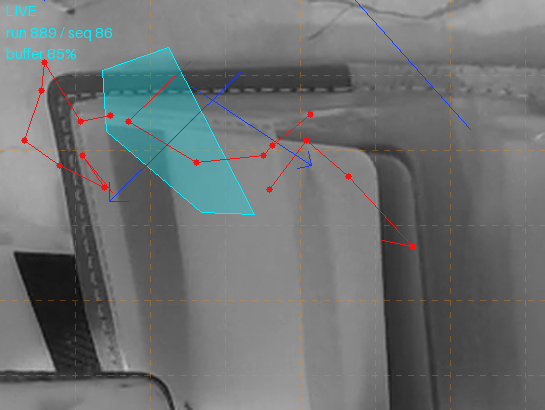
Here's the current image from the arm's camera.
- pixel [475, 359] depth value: 0.095 m
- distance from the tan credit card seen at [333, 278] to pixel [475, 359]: 0.021 m
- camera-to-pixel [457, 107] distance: 0.089 m
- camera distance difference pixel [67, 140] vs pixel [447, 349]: 0.035 m
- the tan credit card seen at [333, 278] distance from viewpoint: 0.097 m
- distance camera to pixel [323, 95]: 0.102 m
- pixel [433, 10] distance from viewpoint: 0.090 m
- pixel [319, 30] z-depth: 0.102 m
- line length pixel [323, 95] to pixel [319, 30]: 0.009 m
